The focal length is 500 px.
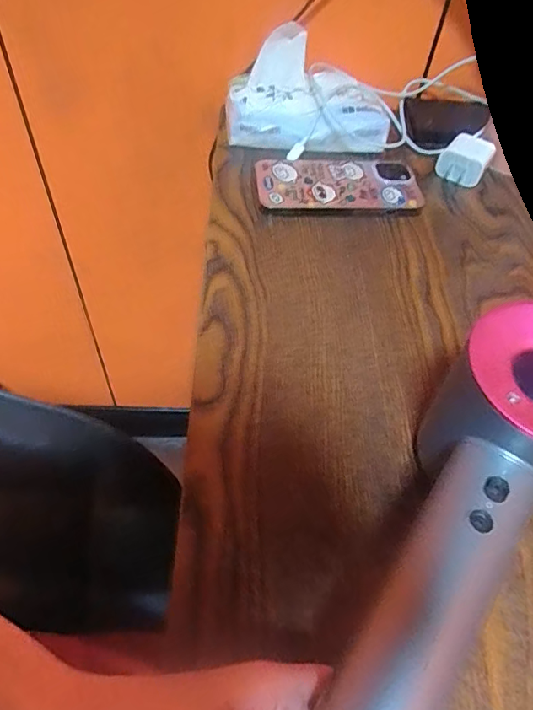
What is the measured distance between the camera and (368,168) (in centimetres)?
45.0

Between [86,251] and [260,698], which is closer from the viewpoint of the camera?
[260,698]

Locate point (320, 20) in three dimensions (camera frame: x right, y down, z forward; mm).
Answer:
(49, -307, 455)

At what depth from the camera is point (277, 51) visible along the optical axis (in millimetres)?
456

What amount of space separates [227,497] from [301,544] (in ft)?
0.153

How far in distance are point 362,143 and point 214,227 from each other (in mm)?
174

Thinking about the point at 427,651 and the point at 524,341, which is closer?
the point at 427,651

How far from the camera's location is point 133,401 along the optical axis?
0.957 meters

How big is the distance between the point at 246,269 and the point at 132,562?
0.302 meters

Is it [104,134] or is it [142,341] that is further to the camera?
[142,341]

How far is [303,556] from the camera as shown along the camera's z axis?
257 mm

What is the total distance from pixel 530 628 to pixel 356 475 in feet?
0.357

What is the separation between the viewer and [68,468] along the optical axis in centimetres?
47.3

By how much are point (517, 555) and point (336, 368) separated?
146 mm

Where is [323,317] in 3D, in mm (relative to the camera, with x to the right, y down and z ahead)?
(41, -27, 354)

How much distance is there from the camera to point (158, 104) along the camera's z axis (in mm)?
532

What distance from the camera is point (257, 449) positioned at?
291 millimetres

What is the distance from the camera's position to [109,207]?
653 millimetres

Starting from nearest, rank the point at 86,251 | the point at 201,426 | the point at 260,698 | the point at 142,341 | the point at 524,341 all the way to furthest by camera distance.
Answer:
the point at 260,698, the point at 524,341, the point at 201,426, the point at 86,251, the point at 142,341

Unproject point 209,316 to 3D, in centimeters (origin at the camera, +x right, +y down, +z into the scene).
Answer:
(-4.0, -2.7, 34.6)

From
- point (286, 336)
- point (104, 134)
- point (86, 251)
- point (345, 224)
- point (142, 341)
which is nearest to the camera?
point (286, 336)

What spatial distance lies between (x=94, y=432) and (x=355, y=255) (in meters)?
0.293

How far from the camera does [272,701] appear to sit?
0.174 metres
